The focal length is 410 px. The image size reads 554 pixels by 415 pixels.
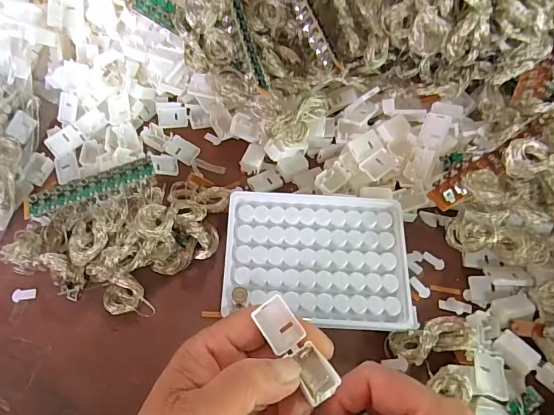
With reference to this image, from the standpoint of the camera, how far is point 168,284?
30.9cm

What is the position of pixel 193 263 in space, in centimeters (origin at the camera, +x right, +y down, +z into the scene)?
(-6.6, 4.4, 31.9)

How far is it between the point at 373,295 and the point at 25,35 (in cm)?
35.5

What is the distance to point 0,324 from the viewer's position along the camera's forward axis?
11.31 inches

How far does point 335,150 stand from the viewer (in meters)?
0.367

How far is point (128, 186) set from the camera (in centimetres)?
31.5

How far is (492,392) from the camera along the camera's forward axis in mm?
272

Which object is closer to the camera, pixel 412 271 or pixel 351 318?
pixel 351 318

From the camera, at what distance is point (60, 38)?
0.363m

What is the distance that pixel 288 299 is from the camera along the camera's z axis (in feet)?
0.946

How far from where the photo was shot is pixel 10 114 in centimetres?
36.2

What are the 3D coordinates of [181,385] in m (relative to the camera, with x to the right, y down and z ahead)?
(-0.047, 0.087, 0.201)

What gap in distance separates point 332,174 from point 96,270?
199 millimetres

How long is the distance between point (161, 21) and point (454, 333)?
31.9 cm

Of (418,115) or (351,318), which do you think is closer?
(351,318)

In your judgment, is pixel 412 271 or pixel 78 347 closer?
pixel 78 347

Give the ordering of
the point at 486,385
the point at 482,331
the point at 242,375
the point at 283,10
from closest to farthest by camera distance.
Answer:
1. the point at 242,375
2. the point at 486,385
3. the point at 482,331
4. the point at 283,10

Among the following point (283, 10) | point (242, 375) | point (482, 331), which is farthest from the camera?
point (283, 10)

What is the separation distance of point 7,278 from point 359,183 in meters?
0.285

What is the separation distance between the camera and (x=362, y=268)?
0.301 metres

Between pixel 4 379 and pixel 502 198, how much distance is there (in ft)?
1.187

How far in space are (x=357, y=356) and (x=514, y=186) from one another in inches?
6.51

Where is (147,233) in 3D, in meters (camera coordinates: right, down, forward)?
(-0.093, 0.019, 0.288)
